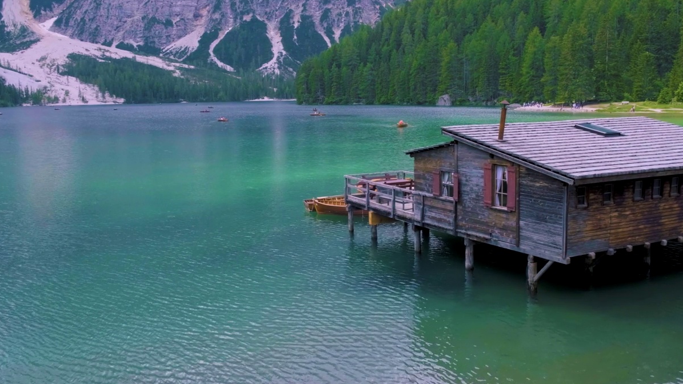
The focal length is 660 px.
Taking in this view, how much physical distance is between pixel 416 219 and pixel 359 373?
1167 cm

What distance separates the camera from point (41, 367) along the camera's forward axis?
2162 centimetres

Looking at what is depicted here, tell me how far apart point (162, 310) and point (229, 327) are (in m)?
3.64

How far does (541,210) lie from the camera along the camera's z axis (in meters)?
24.5

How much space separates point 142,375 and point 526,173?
15.4m

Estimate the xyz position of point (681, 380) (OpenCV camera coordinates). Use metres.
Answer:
(10.04, 5.56, 19.39)

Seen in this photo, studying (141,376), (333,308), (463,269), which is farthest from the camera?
(463,269)

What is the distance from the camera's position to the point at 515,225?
83.8 ft

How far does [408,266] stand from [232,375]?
12838 millimetres

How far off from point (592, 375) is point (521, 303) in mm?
6055

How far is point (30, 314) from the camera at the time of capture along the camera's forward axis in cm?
2637

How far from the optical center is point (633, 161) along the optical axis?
25.5 metres

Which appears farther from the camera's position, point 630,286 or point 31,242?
point 31,242

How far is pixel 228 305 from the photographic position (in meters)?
26.6

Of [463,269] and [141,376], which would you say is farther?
[463,269]

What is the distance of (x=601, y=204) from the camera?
24.6m

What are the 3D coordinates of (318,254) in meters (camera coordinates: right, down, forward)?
(-1.17, 3.21, 33.79)

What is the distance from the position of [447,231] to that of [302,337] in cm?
908

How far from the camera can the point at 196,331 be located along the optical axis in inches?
946

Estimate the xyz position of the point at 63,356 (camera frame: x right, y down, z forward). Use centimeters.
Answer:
(-939, 554, 2230)

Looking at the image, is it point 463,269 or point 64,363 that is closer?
point 64,363

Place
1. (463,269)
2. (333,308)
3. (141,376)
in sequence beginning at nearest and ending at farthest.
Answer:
(141,376) < (333,308) < (463,269)

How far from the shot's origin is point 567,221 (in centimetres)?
2370
